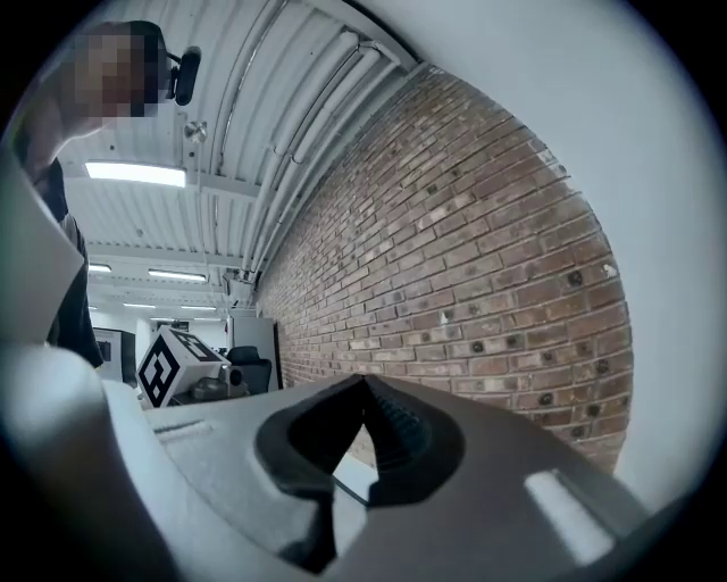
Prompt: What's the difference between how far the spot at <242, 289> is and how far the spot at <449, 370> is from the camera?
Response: 2.97 meters

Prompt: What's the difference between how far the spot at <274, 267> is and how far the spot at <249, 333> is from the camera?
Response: 0.57 meters

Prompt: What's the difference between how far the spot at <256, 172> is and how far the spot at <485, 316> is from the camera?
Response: 0.98 meters

